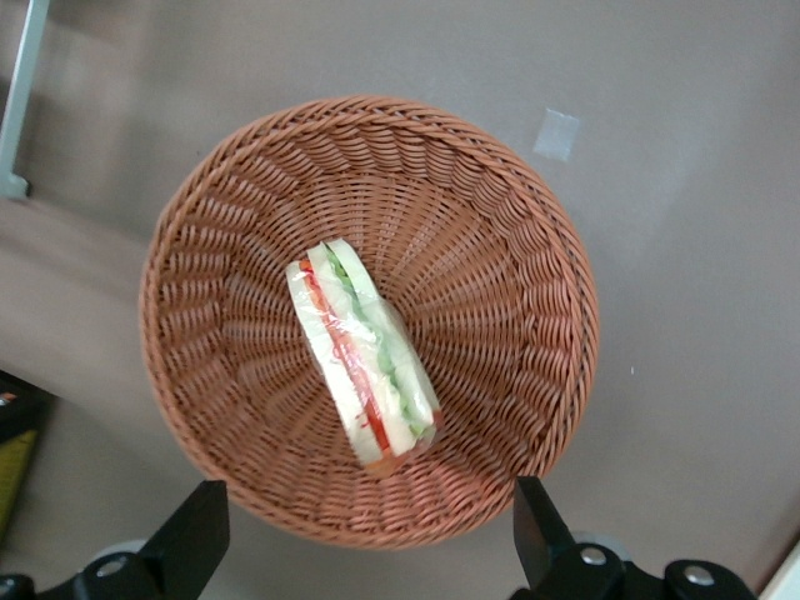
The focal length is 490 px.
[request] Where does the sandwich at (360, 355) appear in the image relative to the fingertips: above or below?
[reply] Above
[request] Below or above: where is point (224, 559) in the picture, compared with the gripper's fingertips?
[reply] Below
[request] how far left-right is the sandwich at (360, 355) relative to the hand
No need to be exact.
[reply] Left 0.01 m
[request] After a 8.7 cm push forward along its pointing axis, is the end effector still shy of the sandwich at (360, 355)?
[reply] Yes
